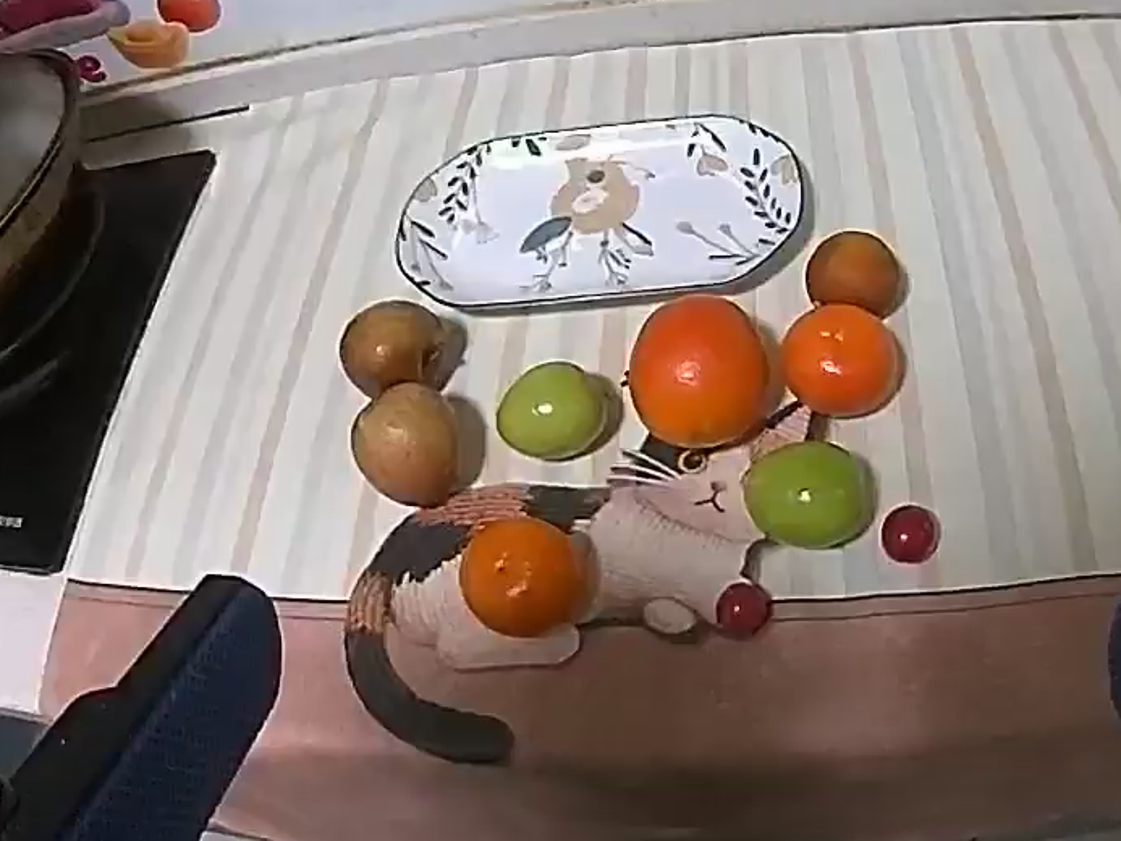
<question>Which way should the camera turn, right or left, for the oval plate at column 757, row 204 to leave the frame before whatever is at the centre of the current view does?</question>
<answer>Left</answer>
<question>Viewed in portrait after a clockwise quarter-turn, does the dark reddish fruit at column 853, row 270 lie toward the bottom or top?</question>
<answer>Bottom</answer>
